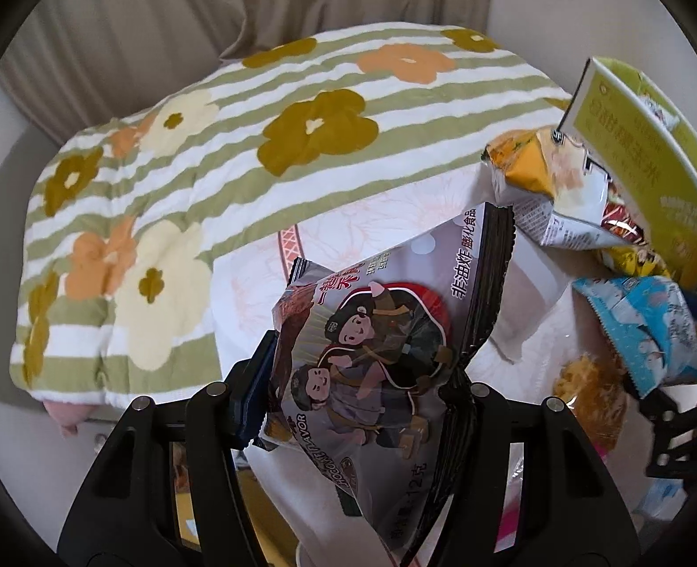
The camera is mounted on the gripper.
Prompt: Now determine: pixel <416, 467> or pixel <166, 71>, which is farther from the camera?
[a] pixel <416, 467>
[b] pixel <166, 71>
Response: [b] pixel <166, 71>

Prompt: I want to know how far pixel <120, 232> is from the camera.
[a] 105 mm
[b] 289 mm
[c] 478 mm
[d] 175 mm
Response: [c] 478 mm

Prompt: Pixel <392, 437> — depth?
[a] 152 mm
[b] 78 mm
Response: [b] 78 mm

